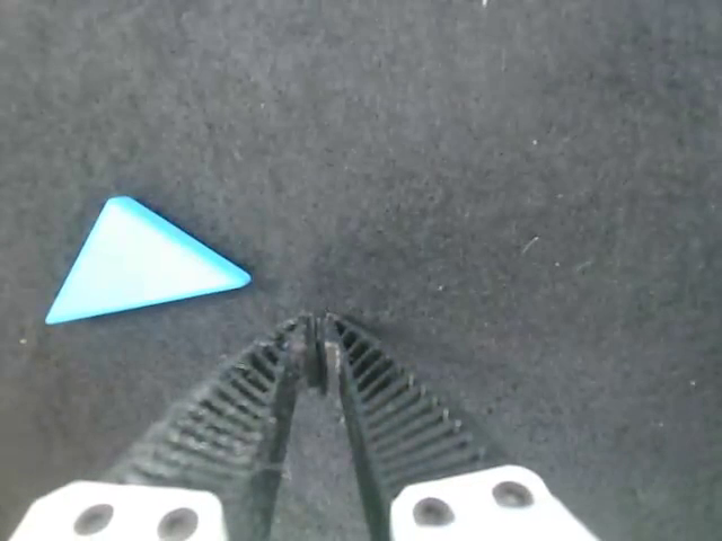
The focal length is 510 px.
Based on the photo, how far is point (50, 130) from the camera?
0.12m

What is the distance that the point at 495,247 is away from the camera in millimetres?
117

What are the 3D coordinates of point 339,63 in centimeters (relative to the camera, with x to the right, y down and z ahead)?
(-0.3, -4.3, 11.1)

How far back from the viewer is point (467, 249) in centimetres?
11.7

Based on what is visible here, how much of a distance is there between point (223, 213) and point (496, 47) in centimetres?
7.0

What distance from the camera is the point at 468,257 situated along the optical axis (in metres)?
0.12

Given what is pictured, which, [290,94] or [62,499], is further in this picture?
[290,94]

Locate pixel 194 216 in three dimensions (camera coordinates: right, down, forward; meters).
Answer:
(-0.037, -0.011, 0.119)

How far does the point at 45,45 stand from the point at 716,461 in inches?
7.26

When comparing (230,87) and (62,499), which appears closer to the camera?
(62,499)

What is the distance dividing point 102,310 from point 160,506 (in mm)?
58

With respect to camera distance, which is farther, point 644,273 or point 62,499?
point 644,273

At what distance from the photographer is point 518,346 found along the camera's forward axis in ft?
0.40

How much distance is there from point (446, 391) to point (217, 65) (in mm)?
92

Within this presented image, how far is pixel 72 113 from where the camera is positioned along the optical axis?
0.12 m

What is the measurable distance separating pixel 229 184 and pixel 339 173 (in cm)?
2.5

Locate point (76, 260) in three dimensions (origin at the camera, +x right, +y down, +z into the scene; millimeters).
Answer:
(-66, 0, 123)

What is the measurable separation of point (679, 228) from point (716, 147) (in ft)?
0.06

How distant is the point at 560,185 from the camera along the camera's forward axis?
0.371ft

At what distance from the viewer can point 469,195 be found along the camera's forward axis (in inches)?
4.52

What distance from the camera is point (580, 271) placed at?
0.12 metres
